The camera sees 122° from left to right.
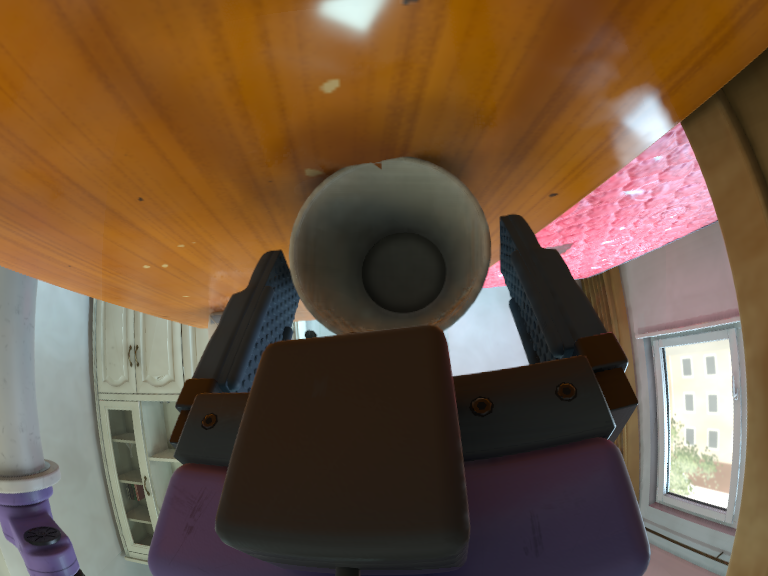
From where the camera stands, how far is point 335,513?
34mm

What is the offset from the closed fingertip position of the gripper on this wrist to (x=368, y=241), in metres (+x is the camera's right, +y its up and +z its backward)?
(-0.013, 0.014, -0.048)

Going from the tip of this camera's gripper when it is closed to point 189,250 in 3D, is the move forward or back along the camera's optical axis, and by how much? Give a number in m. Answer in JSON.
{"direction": "forward", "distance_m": 0.041}

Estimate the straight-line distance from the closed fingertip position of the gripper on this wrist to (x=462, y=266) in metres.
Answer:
0.033

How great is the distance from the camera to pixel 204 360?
10.5cm

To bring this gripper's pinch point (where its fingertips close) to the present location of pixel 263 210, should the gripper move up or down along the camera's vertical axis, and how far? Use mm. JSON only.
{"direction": "up", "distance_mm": 24}

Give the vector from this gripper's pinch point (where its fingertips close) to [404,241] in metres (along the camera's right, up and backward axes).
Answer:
(0.008, 0.015, -0.055)

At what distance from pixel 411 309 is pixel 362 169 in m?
0.097

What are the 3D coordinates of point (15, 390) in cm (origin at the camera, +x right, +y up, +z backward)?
(-51.7, -14.4, -29.8)

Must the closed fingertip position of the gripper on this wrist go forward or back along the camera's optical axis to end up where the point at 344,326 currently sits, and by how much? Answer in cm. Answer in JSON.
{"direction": "back", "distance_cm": 2.1}

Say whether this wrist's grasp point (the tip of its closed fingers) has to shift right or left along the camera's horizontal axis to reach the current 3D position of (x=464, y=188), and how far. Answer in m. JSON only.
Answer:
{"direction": "right", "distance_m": 0.026}

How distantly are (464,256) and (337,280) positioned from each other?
62 mm

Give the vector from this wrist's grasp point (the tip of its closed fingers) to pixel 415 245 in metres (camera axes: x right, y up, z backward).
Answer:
(0.015, 0.012, -0.054)

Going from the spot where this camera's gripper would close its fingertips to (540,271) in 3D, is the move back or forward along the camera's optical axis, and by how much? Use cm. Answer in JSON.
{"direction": "back", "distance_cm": 4.9}

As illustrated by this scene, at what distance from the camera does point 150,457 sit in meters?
1.836

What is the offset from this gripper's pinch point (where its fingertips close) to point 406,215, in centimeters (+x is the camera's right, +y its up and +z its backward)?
(0.8, 2.5, -2.9)

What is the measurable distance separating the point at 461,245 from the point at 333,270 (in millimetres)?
62

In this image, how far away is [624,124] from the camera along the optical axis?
109 millimetres

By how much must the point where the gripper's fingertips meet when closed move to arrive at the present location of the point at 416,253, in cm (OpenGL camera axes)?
(1.5, 0.7, -5.4)

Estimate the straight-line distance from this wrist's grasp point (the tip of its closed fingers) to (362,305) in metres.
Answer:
0.040
